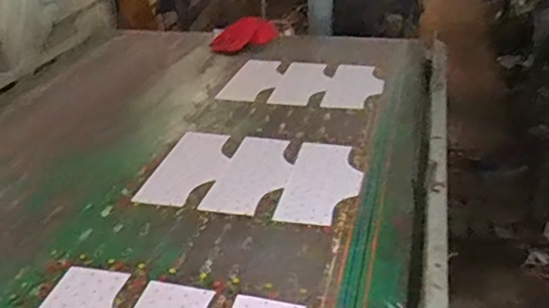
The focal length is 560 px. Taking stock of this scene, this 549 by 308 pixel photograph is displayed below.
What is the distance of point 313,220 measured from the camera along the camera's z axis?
1.04 metres

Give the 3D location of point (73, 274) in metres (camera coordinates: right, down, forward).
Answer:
(-0.333, 0.200, 0.922)

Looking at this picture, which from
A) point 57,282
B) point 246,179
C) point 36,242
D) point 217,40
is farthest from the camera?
point 217,40

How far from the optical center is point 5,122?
5.017 feet

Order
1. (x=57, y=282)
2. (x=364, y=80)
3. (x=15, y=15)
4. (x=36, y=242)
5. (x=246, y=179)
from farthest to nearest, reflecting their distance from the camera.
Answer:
1. (x=15, y=15)
2. (x=364, y=80)
3. (x=246, y=179)
4. (x=36, y=242)
5. (x=57, y=282)

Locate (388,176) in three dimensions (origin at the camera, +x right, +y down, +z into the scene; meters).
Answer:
(0.242, 0.048, 1.183)

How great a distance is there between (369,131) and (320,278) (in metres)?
0.52

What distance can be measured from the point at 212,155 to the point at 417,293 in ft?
1.86

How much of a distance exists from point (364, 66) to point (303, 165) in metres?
0.55

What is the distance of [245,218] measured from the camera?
1051 mm

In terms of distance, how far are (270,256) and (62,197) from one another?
0.49 metres

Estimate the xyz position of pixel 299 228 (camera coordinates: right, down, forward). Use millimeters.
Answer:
(45, 137, 1023)

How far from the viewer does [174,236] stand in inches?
39.72

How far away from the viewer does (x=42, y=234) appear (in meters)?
1.04

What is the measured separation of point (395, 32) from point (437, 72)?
97.4 cm

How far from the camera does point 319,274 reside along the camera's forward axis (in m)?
0.91

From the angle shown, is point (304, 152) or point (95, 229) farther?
point (304, 152)

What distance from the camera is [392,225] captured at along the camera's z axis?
1.01 metres

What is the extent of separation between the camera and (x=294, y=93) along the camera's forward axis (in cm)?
156.7

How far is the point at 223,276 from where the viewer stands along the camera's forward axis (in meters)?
0.92

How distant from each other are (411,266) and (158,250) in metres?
0.44

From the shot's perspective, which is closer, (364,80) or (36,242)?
(36,242)

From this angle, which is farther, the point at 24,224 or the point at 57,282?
the point at 24,224
